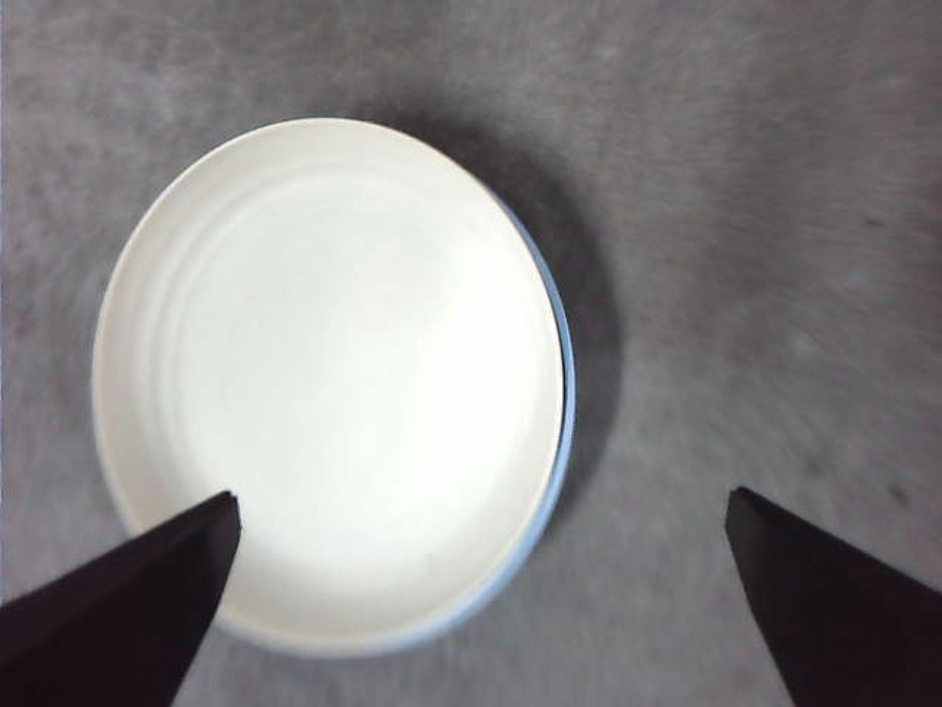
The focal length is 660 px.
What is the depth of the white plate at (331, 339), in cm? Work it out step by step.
Physical span ≈ 20.1 cm
Edges: (154, 206), (517, 565)
Apparent span = √((517 − 154)² + (565 − 206)²) = 511 px
Distance from the camera = focal length × physical span ÷ apparent span = 660 × 20.1 ÷ 511 = 26.0 cm
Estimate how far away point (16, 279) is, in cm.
36.7
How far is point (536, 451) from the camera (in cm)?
23.4
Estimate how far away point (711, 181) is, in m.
0.228
